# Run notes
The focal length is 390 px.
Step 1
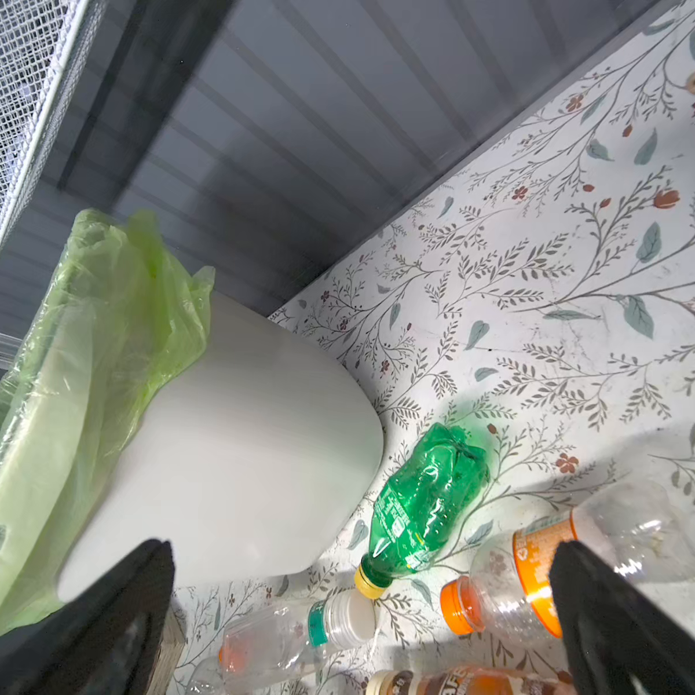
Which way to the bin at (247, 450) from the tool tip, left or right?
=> left
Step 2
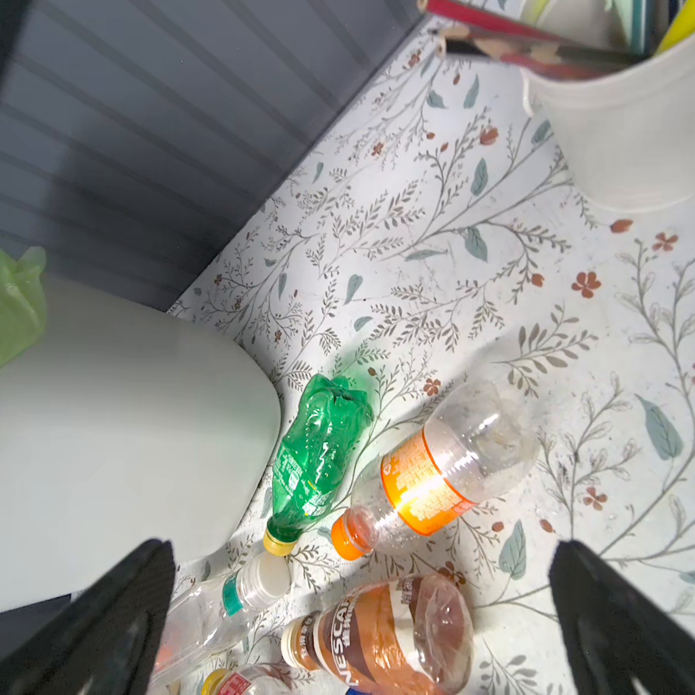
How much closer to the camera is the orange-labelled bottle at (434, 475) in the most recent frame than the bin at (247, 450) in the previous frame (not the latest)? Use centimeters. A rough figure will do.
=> 5
